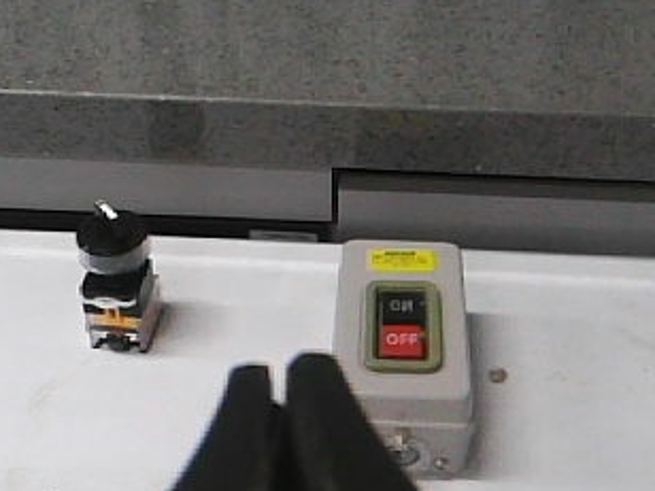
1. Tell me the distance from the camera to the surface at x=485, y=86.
0.530 metres
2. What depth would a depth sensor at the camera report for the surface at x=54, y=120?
0.535 metres
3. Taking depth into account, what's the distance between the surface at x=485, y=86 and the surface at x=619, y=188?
0.090 metres
